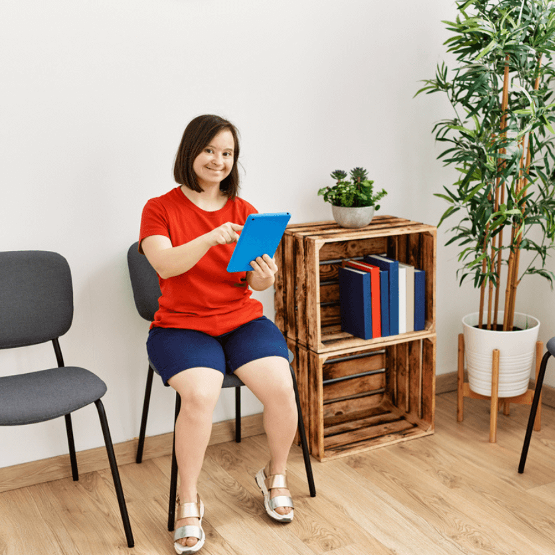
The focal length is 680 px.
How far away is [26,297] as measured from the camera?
2211mm

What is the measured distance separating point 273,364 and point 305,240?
0.56 m

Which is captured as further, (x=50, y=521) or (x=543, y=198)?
(x=543, y=198)

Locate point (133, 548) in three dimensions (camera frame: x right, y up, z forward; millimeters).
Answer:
(-422, -795, 2008)

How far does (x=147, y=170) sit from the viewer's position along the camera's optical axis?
2.42 metres

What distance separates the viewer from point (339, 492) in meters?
2.30

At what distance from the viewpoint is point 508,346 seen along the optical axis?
2.68 meters

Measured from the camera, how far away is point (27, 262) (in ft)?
7.26

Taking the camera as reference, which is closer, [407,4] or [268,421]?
[268,421]

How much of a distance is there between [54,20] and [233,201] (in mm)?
827

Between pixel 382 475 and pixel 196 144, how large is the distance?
4.30 feet

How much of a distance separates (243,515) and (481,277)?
1.29 m

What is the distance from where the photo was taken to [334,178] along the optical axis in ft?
8.42

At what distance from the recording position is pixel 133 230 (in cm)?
244

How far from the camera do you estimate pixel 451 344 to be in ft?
10.3

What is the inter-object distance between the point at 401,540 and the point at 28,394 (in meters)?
1.16

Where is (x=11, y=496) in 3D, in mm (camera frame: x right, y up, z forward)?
(-909, -747, 2332)

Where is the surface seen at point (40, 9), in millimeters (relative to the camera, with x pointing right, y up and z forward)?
(-757, 857, 2182)

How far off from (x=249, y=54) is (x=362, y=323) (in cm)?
107

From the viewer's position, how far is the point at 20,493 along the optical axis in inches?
92.5

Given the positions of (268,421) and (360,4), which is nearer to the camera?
(268,421)
